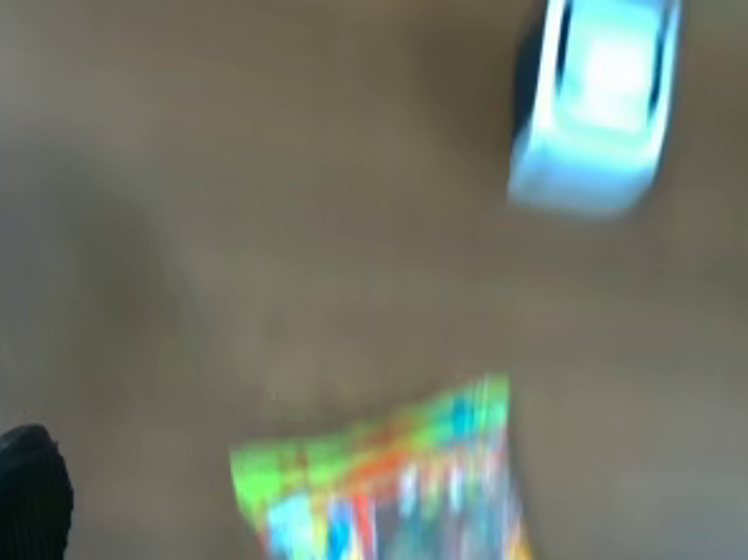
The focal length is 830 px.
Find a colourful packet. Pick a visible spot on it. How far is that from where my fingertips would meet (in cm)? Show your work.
Where the fingertips would meet: pixel (483, 470), depth ≈ 9.5 cm
Colourful packet: pixel (379, 505), depth ≈ 39.2 cm
Ahead = object depth - fingertip depth = 39.2 - 9.5 = 29.7 cm
Right of the fingertips ≈ -5.3 cm
Down from the fingertips ≈ 12.2 cm
Total distance = √(ahead² + right² + down²) = √(29.7² + (-5.3)² + 12.2²) = 32.5 cm
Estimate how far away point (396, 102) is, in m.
0.524
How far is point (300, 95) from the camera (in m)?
0.502
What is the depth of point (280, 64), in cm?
50.6
